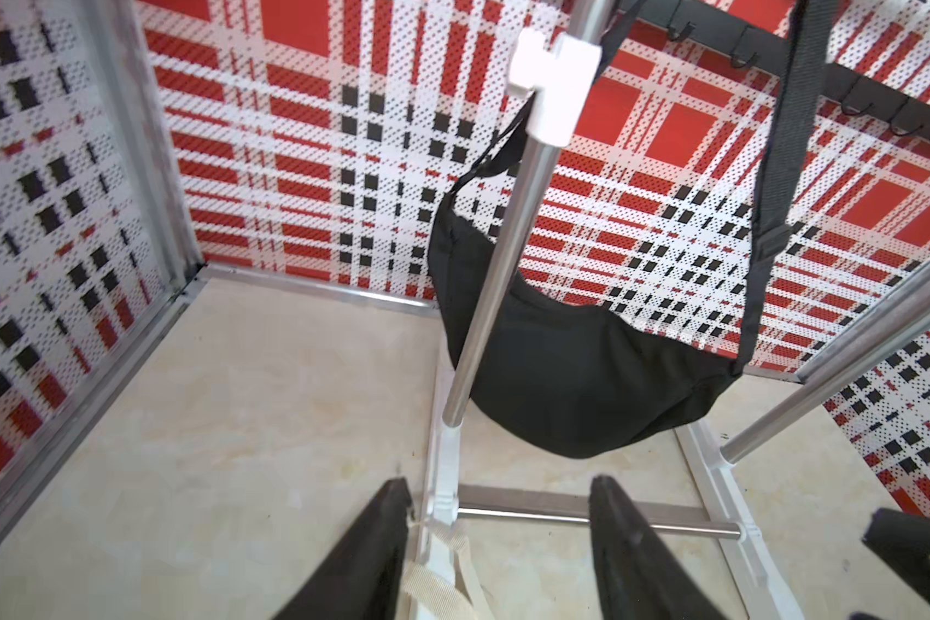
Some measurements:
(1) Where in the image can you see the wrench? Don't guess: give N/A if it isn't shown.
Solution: N/A
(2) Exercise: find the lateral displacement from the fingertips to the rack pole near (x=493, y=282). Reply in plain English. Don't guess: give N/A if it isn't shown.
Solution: Roughly 0.2 centimeters left.
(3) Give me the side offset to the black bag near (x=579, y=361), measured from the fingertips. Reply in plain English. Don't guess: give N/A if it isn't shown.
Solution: Probably 8.3 centimeters right.
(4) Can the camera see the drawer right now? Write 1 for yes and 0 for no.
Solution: 0
